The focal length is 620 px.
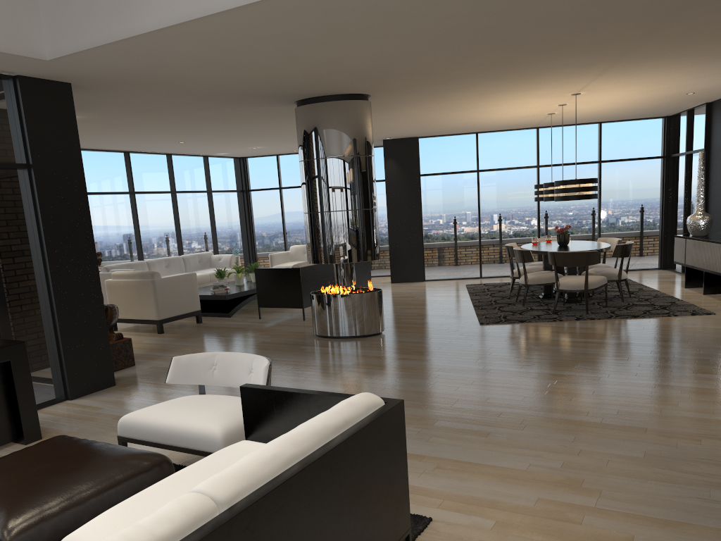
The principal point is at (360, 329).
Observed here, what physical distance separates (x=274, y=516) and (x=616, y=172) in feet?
37.3

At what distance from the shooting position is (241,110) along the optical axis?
745 cm

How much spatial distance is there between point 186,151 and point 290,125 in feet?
11.3

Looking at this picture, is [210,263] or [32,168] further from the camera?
[210,263]

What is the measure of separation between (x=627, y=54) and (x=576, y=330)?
9.29ft

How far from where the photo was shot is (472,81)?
6.58m

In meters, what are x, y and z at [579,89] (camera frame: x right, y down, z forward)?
(2.67, -2.93, 7.58)

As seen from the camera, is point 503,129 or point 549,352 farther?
point 503,129

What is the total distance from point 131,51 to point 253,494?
4.01m

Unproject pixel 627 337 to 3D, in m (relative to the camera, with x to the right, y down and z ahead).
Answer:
(2.78, 0.08, 6.46)

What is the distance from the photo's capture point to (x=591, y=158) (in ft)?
37.4

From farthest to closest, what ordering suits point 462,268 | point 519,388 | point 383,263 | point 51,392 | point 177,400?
point 383,263, point 462,268, point 51,392, point 519,388, point 177,400

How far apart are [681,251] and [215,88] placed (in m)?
7.16

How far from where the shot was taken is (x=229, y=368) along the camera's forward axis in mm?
3869

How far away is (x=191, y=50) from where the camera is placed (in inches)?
182

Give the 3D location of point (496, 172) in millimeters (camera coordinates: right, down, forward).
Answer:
(2548, -2953, 11686)

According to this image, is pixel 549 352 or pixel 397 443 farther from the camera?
pixel 549 352

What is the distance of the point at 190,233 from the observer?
1225cm

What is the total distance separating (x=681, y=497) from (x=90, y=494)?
275cm

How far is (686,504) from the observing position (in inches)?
118

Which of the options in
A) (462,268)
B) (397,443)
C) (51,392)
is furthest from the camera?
(462,268)

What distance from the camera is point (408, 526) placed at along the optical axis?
2567mm

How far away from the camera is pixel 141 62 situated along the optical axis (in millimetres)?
4870
